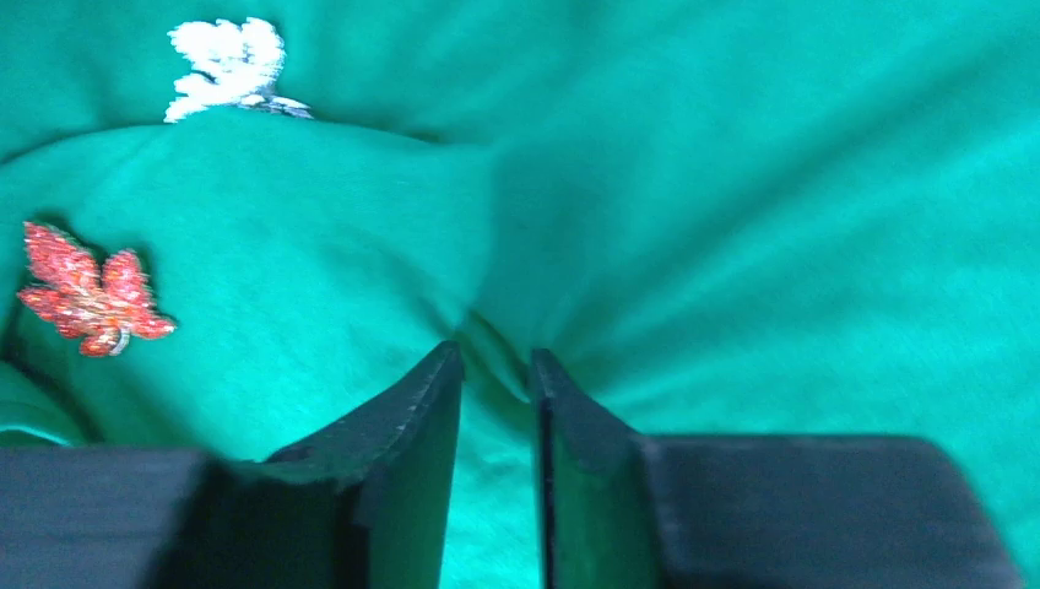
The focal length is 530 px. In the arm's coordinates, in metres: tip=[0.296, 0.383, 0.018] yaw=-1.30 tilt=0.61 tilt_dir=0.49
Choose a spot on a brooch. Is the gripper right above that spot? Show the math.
Brooch: pixel (96, 301)
Going straight down, the gripper lands at: (496, 349)
Gap right in the image ≈ -0.124 m
Gap up in the image ≈ 0.014 m
Image right, in the arm's axes = (cos(yaw), sin(yaw)) = (cos(-1.30), sin(-1.30)) = (0.267, -0.964)
Image up, in the arm's axes = (-sin(yaw), cos(yaw)) = (0.964, 0.267)
Move = gap right * image right + gap up * image up = -0.124 * (0.267, -0.964) + 0.014 * (0.964, 0.267) = (-0.020, 0.123) m
Target = tip + move = (0.296, 0.383) + (-0.020, 0.123) = (0.276, 0.506) m
Length of the move = sqrt((-0.020)^2 + 0.123^2) = 0.125 m
Lined up (within 0.02 m)? 0.125 >= 0.02, so no
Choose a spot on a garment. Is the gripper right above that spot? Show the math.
Garment: pixel (698, 193)
Going straight down, the gripper lands at: (496, 349)
Gap right in the image ≈ 0.054 m
Gap up in the image ≈ 0.045 m
Image right, in the arm's axes = (cos(yaw), sin(yaw)) = (cos(-1.30), sin(-1.30)) = (0.267, -0.964)
Image up, in the arm's axes = (-sin(yaw), cos(yaw)) = (0.964, 0.267)
Move = gap right * image right + gap up * image up = 0.054 * (0.267, -0.964) + 0.045 * (0.964, 0.267) = (0.058, -0.040) m
Target = tip + move = (0.296, 0.383) + (0.058, -0.040) = (0.354, 0.343) m
Length of the move = sqrt(0.058^2 + (-0.040)^2) = 0.070 m
Lined up (within 0.02 m)? 0.070 >= 0.02, so no
